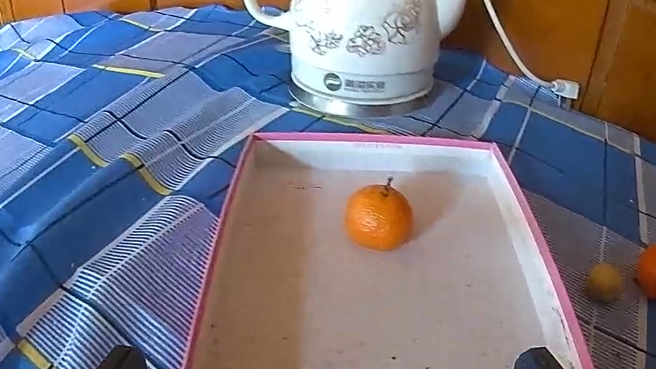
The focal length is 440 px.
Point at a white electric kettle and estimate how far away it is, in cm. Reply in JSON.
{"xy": [366, 20], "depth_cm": 34.8}
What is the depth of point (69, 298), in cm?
23.5
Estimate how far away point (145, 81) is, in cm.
47.1
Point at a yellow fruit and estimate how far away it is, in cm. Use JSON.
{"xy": [604, 284], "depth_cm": 23.9}
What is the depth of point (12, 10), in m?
0.998
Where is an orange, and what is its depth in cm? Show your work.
Pixel: (377, 213)
Edges: (345, 230), (410, 206)
Apparent size = sqrt((410 - 345)^2 + (230 - 206)^2) = 69 px
Actual size ≈ 4.1 cm
Depth = focal length * actual size / apparent size = 440 * 4.1 / 69 = 26.1 cm
